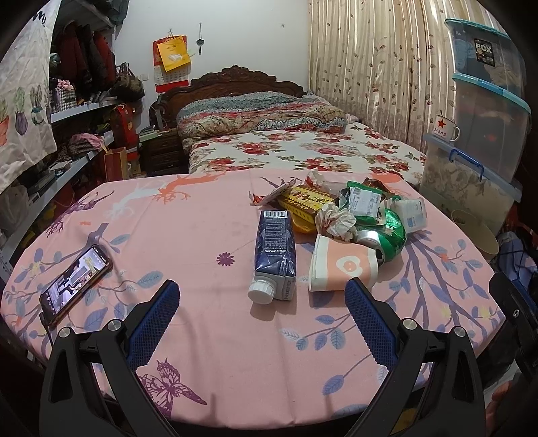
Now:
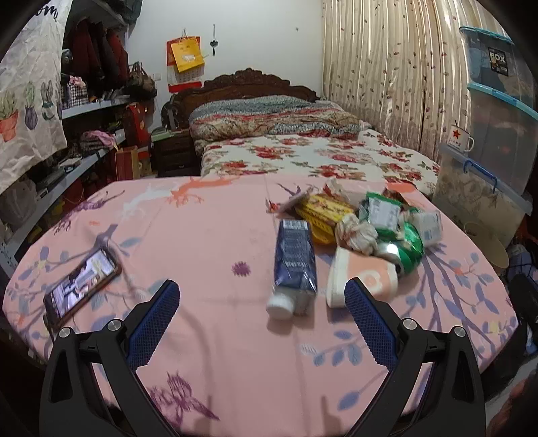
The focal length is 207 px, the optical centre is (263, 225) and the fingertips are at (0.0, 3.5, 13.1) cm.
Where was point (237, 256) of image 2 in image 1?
[221, 248]
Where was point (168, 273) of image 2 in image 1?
[157, 266]
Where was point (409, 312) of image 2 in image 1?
[393, 297]
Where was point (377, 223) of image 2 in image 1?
[357, 210]
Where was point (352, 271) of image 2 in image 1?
[332, 257]
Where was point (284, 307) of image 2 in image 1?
[265, 292]
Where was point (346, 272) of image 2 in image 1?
[326, 258]
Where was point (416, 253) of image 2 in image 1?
[397, 239]
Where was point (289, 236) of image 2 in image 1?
[269, 225]
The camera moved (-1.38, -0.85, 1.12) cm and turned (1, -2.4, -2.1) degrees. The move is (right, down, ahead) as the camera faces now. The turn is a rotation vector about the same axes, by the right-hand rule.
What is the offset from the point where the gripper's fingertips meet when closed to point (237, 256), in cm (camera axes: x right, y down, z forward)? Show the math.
In image 1: (221, 248)
Lens distortion: small
With the camera's turn undone = (221, 248) rotated by (-1, 2.4, 2.1) degrees = (229, 250)
Shift in x = 229 - 237 = -8 px, too small to triangulate
Depth by eye ≈ 30.2 cm
Right of the camera = (x - centre x) · depth / focal length = (237 - 263) · 30.2 / 207 = -3.8 cm
Down from the camera = (y - centre y) · depth / focal length = (256 - 225) · 30.2 / 207 = 4.5 cm
From the fingertips = (right, down, depth) - fingertips = (-3.8, 4.5, 30.2) - (0.0, 3.5, 13.1) = (-3.8, 1.0, 17.1) cm
Is that point where the fingertips would close? no
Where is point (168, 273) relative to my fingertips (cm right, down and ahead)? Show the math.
In image 1: (157, 266)
Lens distortion: too large to triangulate
Depth by eye ≈ 26.8 cm
Right of the camera ≈ -13.6 cm
Down from the camera ≈ 6.8 cm
From the fingertips = (right, down, depth) - fingertips = (-13.6, 6.8, 26.8) - (0.0, 3.5, 13.1) = (-13.6, 3.3, 13.7) cm
Is that point where the fingertips would close? no
